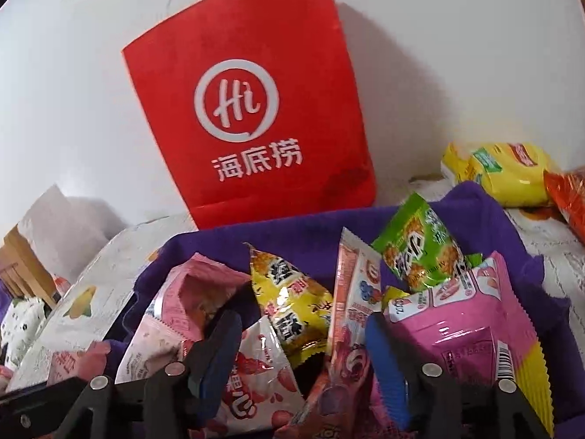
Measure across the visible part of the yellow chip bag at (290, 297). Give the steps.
Physical span ≈ 3.8 cm
Edges: (262, 312), (317, 283)
Span in the image = √((317 − 262)² + (312 − 283)²) = 62 px
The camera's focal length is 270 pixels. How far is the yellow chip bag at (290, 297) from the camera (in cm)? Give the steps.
Distance = focal length × physical span / span in the image = 270 × 3.8 / 62 = 16.5 cm
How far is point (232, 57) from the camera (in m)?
0.193
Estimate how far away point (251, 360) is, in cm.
14.4
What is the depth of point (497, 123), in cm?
28.6
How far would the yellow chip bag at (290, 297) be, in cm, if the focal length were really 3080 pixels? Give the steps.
Distance = focal length × physical span / span in the image = 3080 × 3.8 / 62 = 188.8 cm
